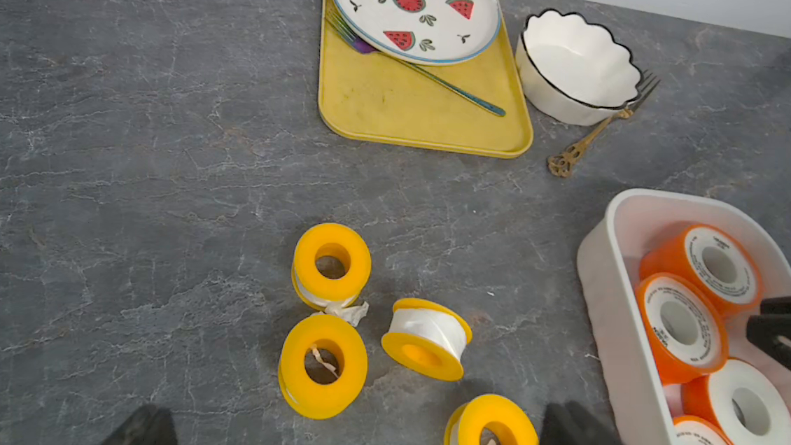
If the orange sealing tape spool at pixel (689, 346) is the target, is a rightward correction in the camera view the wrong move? no
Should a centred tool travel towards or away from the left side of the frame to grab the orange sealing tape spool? away from
